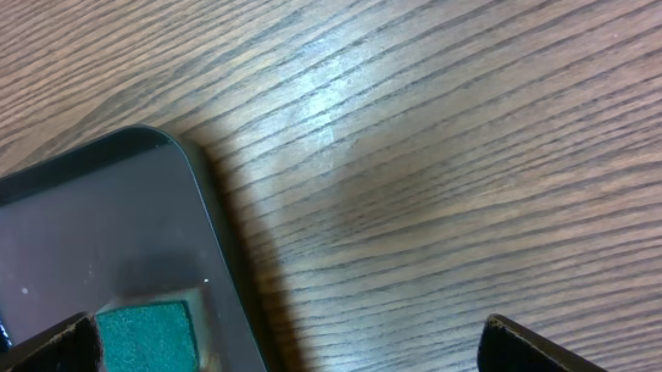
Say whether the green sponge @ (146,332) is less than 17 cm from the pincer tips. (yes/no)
yes
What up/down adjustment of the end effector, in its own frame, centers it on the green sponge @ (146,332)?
down 8.2 cm
